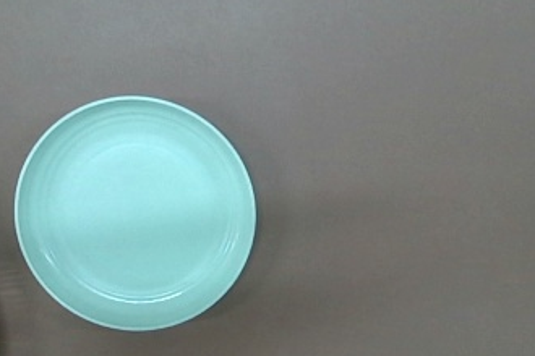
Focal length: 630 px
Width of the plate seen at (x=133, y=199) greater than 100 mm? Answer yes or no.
Yes
